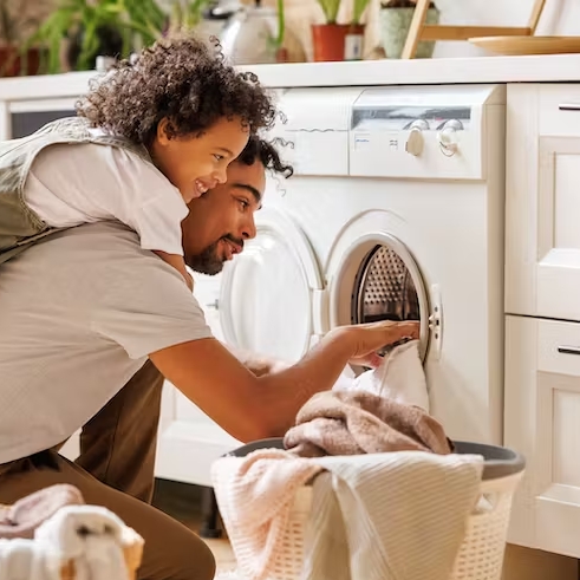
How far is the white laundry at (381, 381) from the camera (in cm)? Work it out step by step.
Endpoints: (332, 388), (427, 388)
Real size ≈ 16.2 cm
Apparent size = 427 − 332 = 95 px
Focal length ≈ 2300 px
Depth = focal length × real size ÷ apparent size = 2300 × 16.2 ÷ 95 = 392.2 cm
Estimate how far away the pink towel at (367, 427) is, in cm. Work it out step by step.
Endpoints: (283, 441), (448, 439)
Real size ≈ 24.9 cm
Apparent size = √((448 − 283)² + (441 − 439)²) = 165 px
Depth = focal length × real size ÷ apparent size = 2300 × 24.9 ÷ 165 = 347.1 cm
